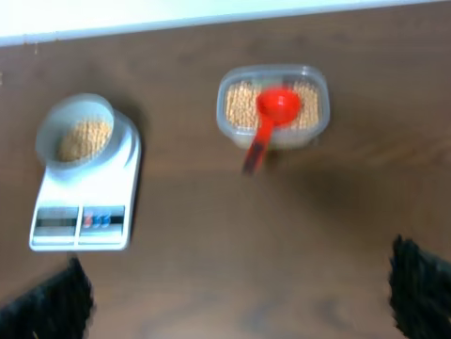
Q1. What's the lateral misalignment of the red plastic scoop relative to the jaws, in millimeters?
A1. Right 72 mm

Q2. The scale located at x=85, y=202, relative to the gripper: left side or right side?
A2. Left

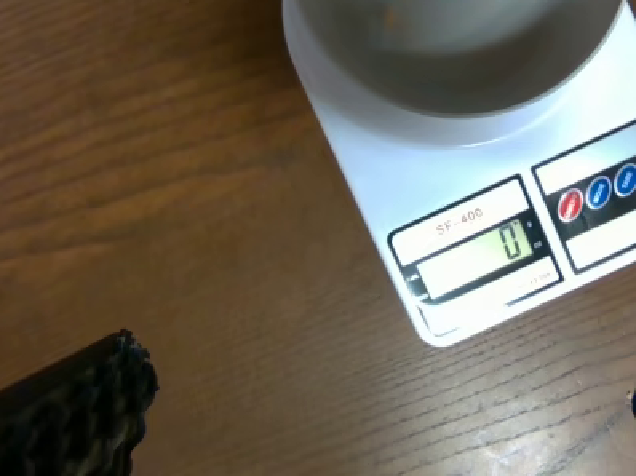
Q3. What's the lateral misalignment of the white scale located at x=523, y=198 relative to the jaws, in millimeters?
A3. Right 59 mm

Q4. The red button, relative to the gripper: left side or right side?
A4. Right

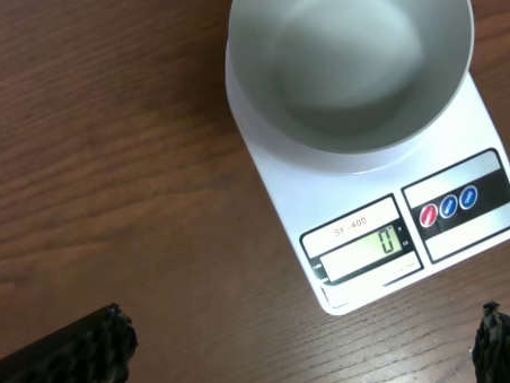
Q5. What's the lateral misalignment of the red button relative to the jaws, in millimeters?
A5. Right 82 mm

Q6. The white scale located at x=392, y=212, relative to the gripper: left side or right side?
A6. Right

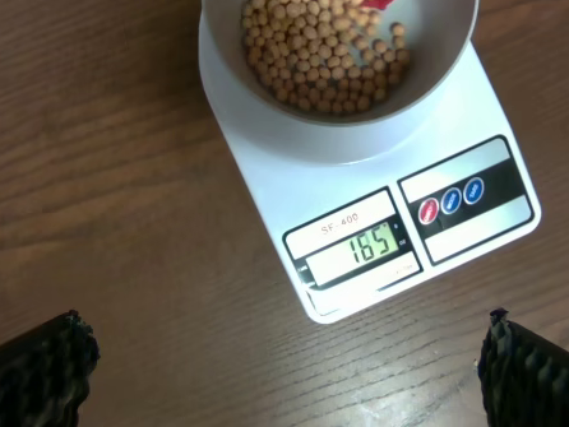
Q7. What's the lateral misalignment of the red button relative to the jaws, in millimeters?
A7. Right 82 mm

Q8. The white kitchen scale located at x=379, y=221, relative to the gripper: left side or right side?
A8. Right

